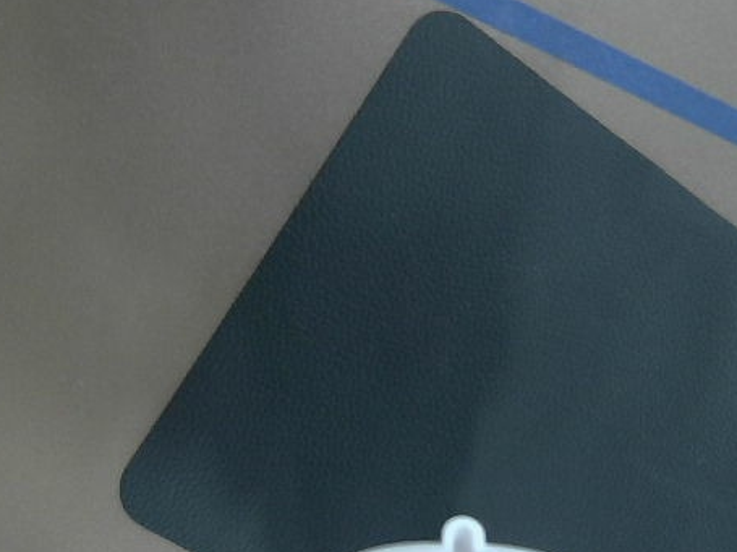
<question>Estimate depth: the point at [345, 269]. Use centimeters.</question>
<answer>20.5</answer>
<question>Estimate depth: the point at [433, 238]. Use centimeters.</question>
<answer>20.8</answer>
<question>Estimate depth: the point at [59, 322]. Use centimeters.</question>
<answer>19.5</answer>
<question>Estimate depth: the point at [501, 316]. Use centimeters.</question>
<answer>21.2</answer>
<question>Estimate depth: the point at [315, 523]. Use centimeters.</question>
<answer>20.6</answer>
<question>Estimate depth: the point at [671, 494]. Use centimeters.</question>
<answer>22.2</answer>
